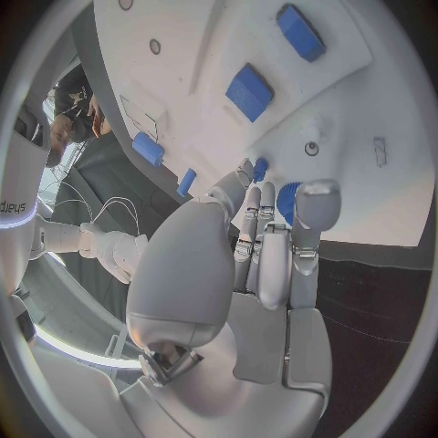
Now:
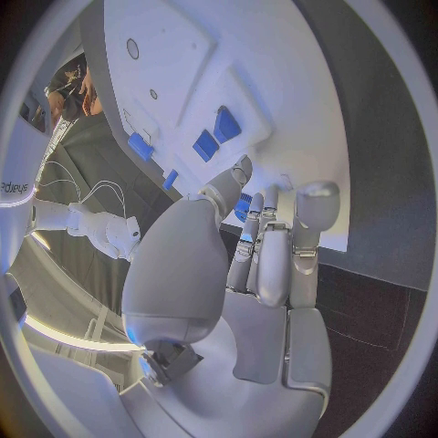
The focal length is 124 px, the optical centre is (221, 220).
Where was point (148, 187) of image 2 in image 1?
[164, 202]
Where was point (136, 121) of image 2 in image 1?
[136, 109]
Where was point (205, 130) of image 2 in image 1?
[245, 70]
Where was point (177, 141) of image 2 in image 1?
[193, 122]
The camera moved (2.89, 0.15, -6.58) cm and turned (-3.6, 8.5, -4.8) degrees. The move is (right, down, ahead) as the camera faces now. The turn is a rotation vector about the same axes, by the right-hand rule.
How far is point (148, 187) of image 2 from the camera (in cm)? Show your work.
Same point in image 1: (164, 202)
Lens distortion: too large to triangulate
Depth ≈ 126.3 cm
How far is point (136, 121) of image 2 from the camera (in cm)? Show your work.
Same point in image 1: (136, 109)
Lens distortion: too large to triangulate
Depth ≈ 15.6 cm
